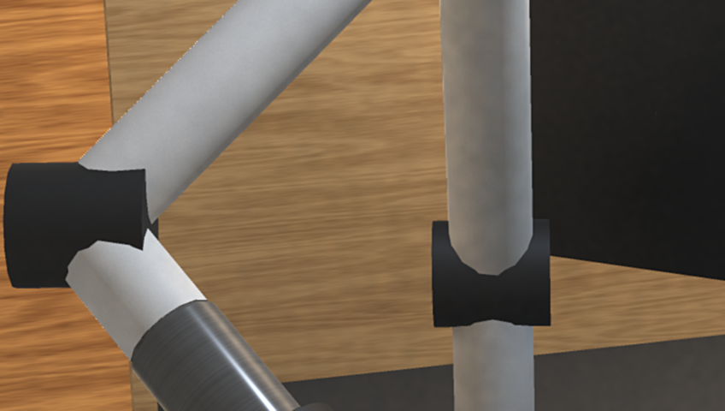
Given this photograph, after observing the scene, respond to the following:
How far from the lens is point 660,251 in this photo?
1.634 meters

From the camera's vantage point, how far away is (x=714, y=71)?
158.1 centimetres

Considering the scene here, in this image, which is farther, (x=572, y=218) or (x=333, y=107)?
(x=333, y=107)

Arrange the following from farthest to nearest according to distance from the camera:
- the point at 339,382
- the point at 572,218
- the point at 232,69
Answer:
the point at 339,382 > the point at 572,218 > the point at 232,69

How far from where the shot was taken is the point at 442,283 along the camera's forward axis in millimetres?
1533

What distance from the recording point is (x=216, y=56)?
132.5 cm

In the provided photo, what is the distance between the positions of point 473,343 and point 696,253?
15.5 centimetres

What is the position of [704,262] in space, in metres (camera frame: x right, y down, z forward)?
(0.194, 0.032, 1.625)

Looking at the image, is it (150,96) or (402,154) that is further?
(402,154)

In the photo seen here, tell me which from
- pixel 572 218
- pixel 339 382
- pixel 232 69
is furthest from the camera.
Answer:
pixel 339 382

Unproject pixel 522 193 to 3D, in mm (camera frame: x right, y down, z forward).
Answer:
(84, -6, 1505)

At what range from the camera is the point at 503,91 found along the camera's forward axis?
57.20 inches

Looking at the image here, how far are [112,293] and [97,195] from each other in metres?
0.046

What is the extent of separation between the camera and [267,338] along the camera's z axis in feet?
6.123

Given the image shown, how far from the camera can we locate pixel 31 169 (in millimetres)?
1317

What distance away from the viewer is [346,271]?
1.860 metres

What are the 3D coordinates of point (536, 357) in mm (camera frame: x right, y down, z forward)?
(111, 97, 1831)

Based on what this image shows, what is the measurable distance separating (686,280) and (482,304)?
1.315 ft

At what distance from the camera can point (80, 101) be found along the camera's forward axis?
311.5 centimetres

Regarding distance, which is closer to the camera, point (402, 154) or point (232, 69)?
point (232, 69)

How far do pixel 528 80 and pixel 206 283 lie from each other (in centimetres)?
43.6

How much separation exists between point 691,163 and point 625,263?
77 mm

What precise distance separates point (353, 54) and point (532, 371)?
0.317 metres
